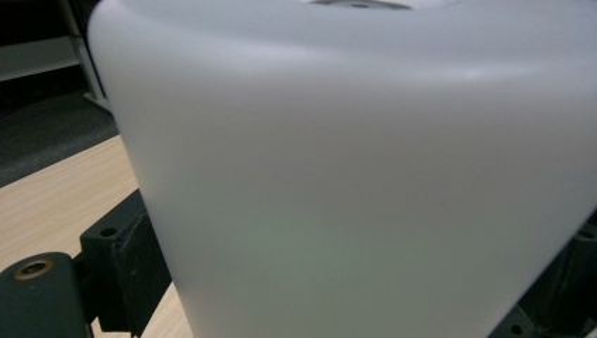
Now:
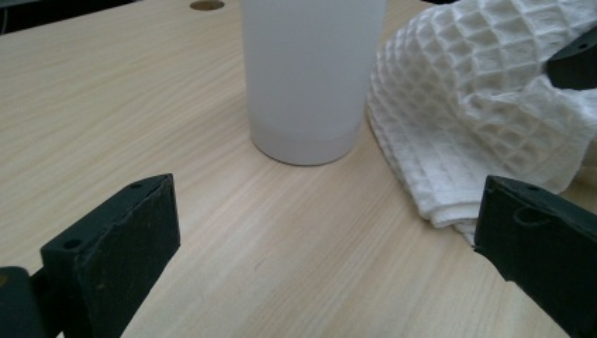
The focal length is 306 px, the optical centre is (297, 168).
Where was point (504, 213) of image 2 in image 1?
on the gripper
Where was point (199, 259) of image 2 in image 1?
out of view
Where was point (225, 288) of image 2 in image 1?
out of view
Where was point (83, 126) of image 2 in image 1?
out of view
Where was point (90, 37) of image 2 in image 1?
[20, 223]
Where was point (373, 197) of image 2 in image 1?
out of view
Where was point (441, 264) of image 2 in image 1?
out of view
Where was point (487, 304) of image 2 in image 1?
out of view
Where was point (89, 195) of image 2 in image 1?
out of view
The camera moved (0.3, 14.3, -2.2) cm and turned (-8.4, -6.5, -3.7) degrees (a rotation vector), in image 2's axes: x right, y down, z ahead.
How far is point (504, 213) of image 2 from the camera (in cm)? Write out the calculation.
In image 1: it moves with the camera, so can't triangulate
Estimated depth ≈ 7.2 cm
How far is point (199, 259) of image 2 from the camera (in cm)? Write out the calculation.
In image 1: out of view, so can't triangulate
Estimated depth ≈ 16.0 cm
